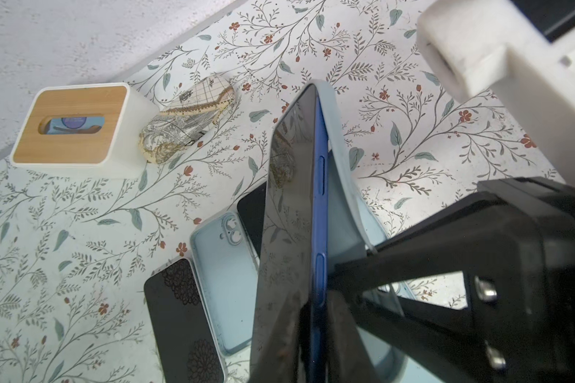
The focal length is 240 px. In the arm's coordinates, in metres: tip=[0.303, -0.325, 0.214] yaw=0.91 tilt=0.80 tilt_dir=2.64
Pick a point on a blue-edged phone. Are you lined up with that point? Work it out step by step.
Blue-edged phone: at (303, 265)
Going straight down, the gripper lands at: (317, 304)
Gap right in the image ~ -0.007 m
Gap up in the image ~ 0.014 m
Image right, in the arm's axes = (cos(yaw), sin(yaw)) = (cos(0.91), sin(0.91)) = (0.614, 0.790)
Image up, in the arm's axes = (-sin(yaw), cos(yaw)) = (-0.790, 0.614)
Move = gap right * image right + gap up * image up = -0.007 * (0.614, 0.790) + 0.014 * (-0.790, 0.614) = (-0.015, 0.003) m
Goal = tip + move = (0.303, -0.325) + (-0.015, 0.003) = (0.288, -0.322) m
Distance to move = sqrt((-0.015)**2 + 0.003**2) = 0.015 m
Lined up (within 0.02 m)? 0.015 < 0.02, so yes
